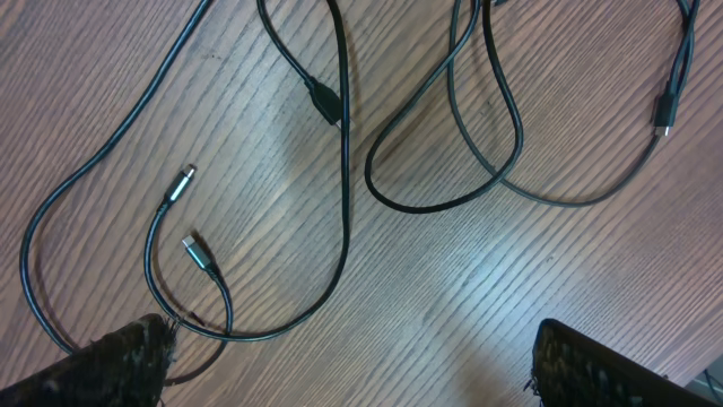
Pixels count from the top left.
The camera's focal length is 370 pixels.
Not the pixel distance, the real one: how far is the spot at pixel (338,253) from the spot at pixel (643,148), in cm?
26.1cm.
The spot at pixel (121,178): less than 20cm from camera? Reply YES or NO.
NO.
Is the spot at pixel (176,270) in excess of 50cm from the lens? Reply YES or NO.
NO.
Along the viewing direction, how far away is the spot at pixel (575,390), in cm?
8.0cm.
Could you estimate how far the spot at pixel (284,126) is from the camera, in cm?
27.4cm.
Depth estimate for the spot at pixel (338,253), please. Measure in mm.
302mm.
